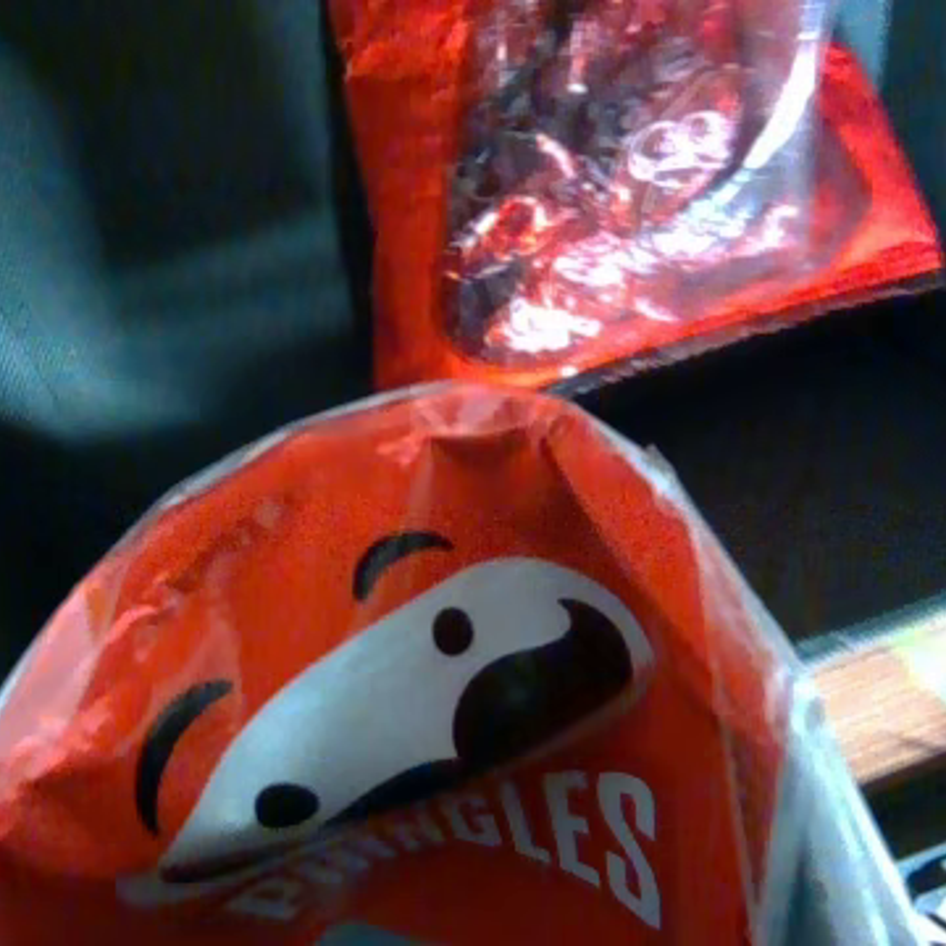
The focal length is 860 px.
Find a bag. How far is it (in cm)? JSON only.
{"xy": [639, 185], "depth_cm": 11.4}
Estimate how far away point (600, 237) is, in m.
0.121
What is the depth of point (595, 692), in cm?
7.7
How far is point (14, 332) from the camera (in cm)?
15.2
